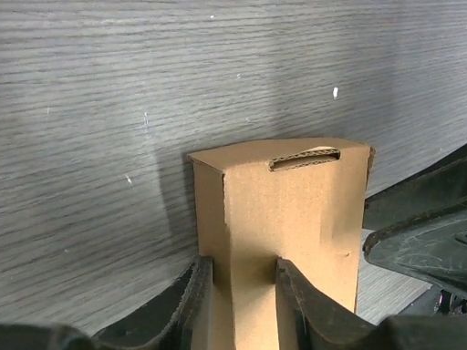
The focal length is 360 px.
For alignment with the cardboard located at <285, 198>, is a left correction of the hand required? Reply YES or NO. NO.
